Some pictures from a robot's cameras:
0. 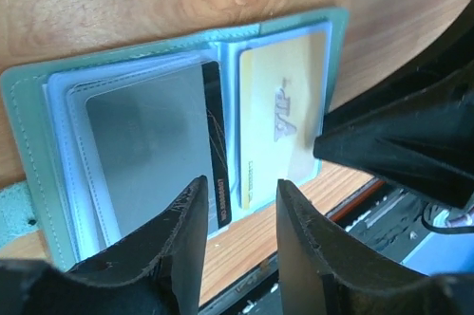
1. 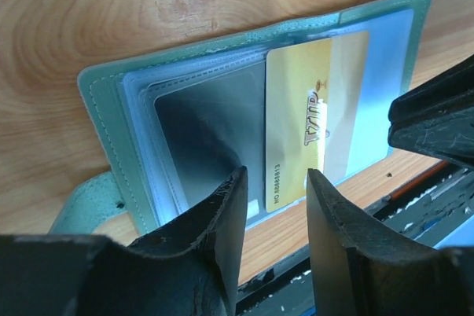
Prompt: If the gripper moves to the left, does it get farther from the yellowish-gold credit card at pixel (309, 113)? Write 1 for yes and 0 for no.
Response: 1

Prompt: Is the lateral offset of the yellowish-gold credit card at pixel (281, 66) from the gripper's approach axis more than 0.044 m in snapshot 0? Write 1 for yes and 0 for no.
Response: 0

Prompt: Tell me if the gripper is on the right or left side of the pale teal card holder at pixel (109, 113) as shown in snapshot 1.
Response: Right.

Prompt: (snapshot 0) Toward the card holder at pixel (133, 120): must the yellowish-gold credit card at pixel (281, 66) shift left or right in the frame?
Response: Left.

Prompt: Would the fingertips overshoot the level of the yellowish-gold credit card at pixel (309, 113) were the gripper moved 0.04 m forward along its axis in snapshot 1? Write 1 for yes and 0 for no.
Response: 1

